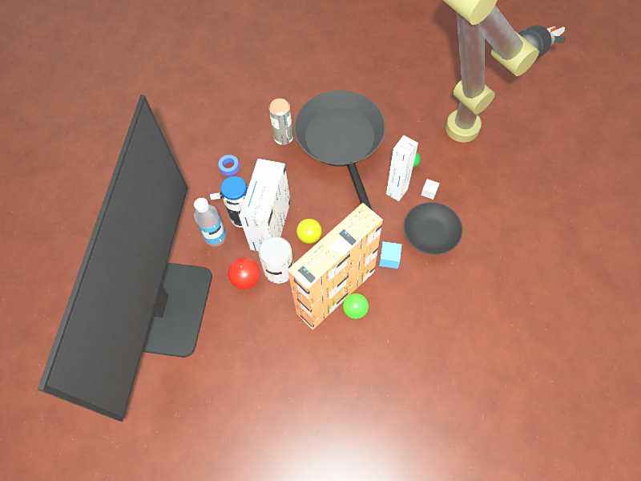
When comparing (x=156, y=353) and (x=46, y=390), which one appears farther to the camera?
(x=156, y=353)

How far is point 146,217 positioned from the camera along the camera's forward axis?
1.10 m

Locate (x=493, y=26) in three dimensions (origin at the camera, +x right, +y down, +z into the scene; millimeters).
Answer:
(335, -416, 1080)

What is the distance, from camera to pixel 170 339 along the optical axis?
1266 millimetres

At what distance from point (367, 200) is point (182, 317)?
51.4 centimetres

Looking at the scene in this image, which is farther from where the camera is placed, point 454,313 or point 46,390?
point 454,313

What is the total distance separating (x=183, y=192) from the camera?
1.31m

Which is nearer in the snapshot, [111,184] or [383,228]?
[111,184]

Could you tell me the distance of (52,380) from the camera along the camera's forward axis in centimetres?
82.6

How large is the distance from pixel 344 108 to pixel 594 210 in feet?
2.30

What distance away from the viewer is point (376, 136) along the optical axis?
4.883 ft

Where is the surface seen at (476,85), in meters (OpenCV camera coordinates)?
(0.360, -0.358, 1.287)

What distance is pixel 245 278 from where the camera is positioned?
1272 millimetres

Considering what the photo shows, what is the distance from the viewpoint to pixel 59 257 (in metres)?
1.37

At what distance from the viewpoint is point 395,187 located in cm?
137.4

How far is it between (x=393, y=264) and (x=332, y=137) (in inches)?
16.00

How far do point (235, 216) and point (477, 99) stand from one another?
0.65 m
